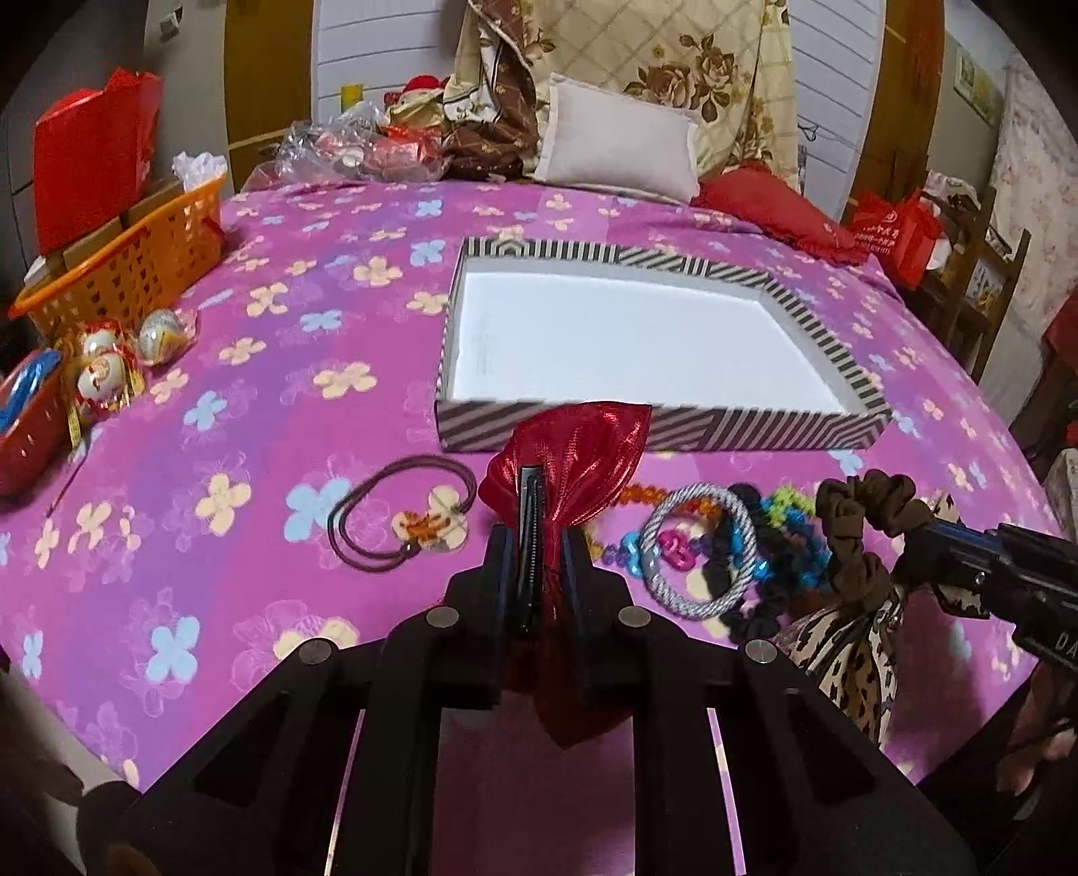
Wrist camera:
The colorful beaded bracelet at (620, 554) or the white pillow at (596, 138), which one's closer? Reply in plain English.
the colorful beaded bracelet

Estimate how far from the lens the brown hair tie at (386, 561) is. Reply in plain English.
That's 6.9 inches.

